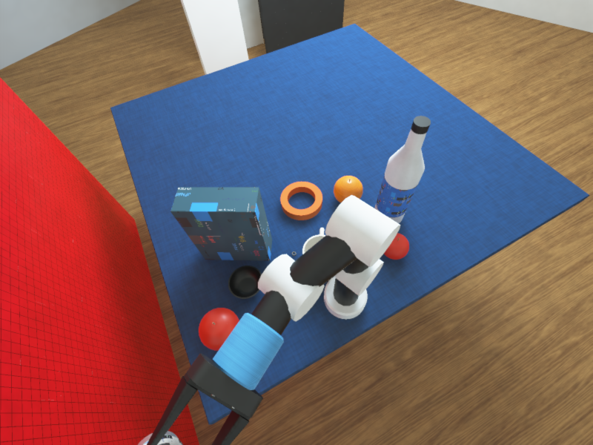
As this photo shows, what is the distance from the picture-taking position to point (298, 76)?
1.146 metres

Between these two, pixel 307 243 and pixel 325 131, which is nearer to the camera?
pixel 307 243

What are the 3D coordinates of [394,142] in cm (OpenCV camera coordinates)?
(30.4, -24.7, 93.6)

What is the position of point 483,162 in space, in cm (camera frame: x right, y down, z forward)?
(54.1, -17.3, 87.5)

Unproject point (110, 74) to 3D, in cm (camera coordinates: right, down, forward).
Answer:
(-142.3, -113.3, 231.9)

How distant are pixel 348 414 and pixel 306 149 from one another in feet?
3.073

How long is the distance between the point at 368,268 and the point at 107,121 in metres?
2.198

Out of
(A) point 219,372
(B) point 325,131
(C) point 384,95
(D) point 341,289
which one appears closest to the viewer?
(A) point 219,372

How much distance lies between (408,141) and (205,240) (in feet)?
1.535

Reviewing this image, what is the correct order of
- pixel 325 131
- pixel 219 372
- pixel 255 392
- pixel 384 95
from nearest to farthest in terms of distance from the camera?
1. pixel 219 372
2. pixel 255 392
3. pixel 325 131
4. pixel 384 95

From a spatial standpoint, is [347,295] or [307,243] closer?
[347,295]

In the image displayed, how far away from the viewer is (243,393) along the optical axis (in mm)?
401

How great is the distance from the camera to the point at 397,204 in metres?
0.699

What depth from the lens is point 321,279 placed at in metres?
0.436

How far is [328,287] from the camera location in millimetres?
667

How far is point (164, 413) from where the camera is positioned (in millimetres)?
375

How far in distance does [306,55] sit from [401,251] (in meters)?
0.926

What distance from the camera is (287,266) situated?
18.09 inches

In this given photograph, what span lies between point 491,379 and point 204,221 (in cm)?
118.9

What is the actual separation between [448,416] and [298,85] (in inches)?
51.10

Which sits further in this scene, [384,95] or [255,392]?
[384,95]

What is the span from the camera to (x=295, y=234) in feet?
2.567

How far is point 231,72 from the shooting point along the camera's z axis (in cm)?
118.5
